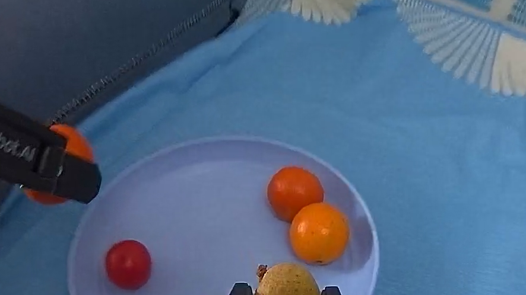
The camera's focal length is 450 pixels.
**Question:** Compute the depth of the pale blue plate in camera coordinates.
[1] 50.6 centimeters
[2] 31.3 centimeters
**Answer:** 2

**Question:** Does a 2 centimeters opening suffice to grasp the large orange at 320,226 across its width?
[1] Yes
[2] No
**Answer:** 2

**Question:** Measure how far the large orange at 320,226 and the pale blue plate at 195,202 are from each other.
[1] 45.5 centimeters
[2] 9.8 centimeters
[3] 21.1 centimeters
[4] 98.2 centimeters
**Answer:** 2

